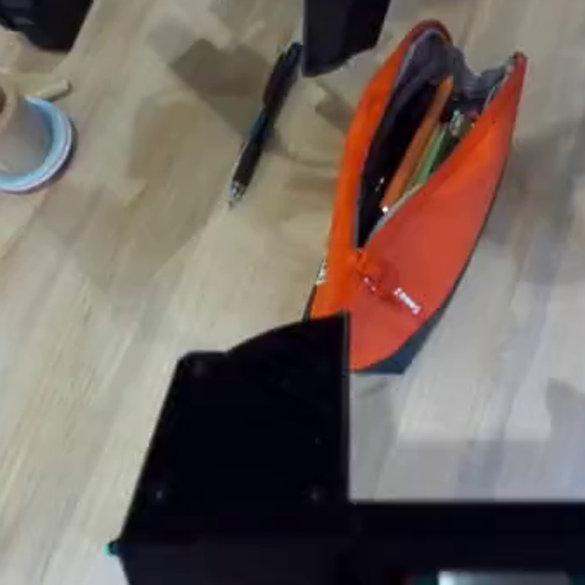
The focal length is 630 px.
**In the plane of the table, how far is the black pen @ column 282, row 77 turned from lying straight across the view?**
70°

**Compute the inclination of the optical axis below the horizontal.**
69°

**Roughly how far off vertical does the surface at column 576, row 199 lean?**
90°

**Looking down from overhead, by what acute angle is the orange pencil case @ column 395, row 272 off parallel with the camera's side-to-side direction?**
73°

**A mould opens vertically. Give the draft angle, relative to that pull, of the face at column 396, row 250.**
41°

